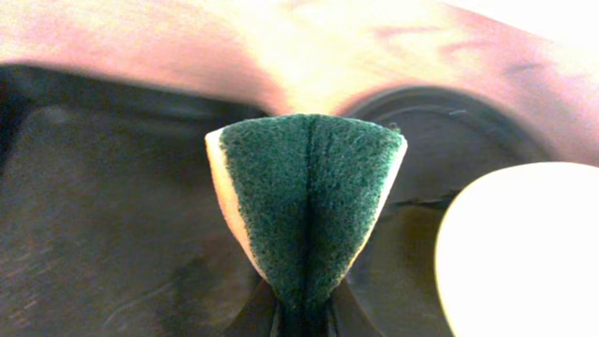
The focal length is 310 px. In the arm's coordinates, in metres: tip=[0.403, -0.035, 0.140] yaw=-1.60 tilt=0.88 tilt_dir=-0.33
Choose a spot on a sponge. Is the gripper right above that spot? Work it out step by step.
Sponge: at (304, 168)
Spot straight below the gripper: (233, 281)
Error right in the picture ≈ -0.006 m (measured in the arm's xy plane; from this camera angle, the point appears right of the landing spot)
Error up in the picture ≈ 0.028 m
Picture right, in the arm's axes = (cos(yaw), sin(yaw)) = (cos(-1.60), sin(-1.60)) = (-0.029, -1.000)
Picture up, in the arm's axes = (-sin(yaw), cos(yaw)) = (1.000, -0.029)
Move = error right * picture right + error up * picture up = -0.006 * (-0.029, -1.000) + 0.028 * (1.000, -0.029) = (0.028, 0.005) m
Target = tip + move = (0.403, -0.035) + (0.028, 0.005) = (0.431, -0.030) m
Length of the move = sqrt(0.028^2 + 0.005^2) = 0.028 m
Lined up (within 0.02 m)? 0.028 >= 0.02, so no
